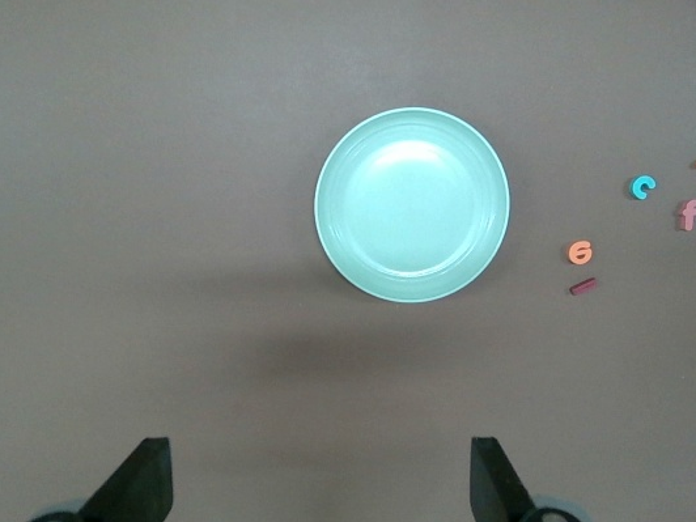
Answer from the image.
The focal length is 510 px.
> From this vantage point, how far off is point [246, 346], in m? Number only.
0.56
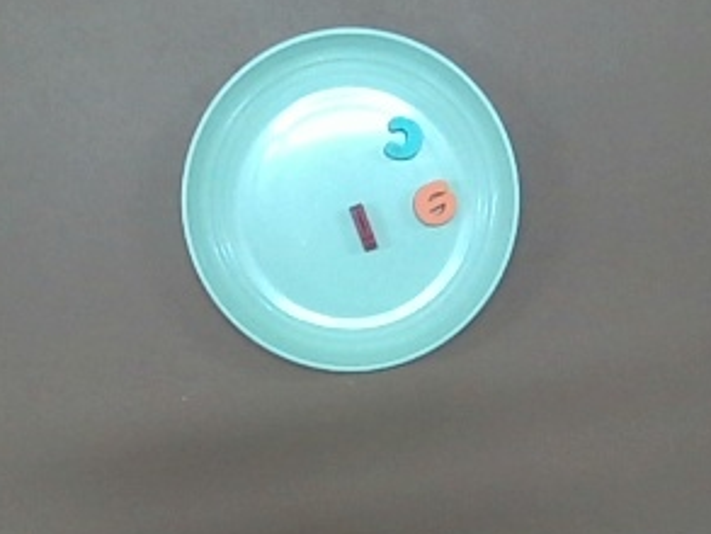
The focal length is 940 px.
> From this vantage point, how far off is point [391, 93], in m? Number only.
0.57
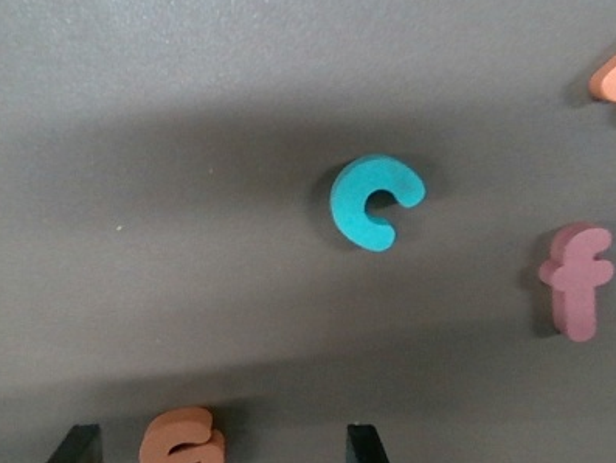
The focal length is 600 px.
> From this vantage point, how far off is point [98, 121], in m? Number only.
0.16
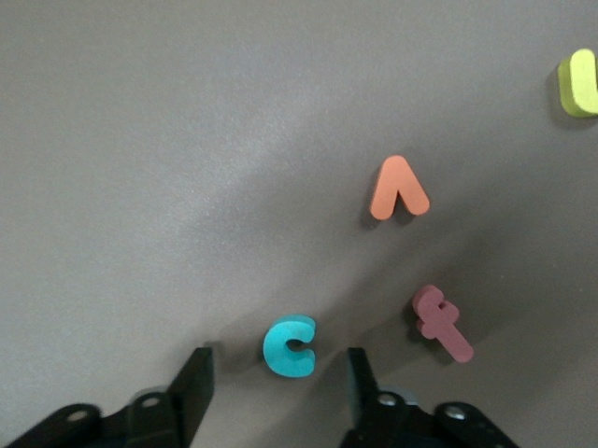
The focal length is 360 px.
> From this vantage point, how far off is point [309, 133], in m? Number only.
0.15
